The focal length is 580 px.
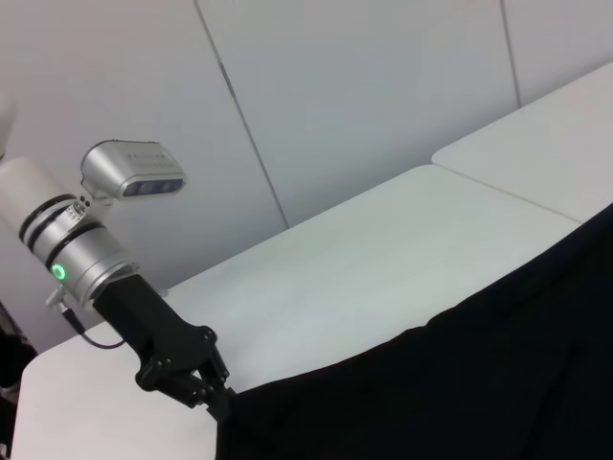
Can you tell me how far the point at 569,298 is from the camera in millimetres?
483

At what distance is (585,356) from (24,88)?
2.146ft

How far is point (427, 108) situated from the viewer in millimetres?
848

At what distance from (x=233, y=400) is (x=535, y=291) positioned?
27.3 centimetres

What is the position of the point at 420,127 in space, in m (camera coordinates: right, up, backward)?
(0.159, 0.154, -0.855)

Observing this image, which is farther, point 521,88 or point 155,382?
point 521,88

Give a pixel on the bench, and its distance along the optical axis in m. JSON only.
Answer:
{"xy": [364, 260], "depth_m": 0.654}

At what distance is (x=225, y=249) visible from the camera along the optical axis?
2.774 ft

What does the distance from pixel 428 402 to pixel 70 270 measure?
295 mm

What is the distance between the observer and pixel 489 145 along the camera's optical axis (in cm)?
80.2

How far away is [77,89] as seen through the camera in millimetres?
708

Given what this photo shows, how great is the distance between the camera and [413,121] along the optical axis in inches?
33.39

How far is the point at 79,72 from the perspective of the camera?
0.70m

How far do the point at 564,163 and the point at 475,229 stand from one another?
0.15 metres

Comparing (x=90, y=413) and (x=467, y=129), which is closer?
(x=90, y=413)

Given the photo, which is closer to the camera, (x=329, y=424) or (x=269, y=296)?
(x=329, y=424)

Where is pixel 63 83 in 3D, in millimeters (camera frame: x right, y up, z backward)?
(-297, 178, -702)

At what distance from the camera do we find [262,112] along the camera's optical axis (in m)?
0.78
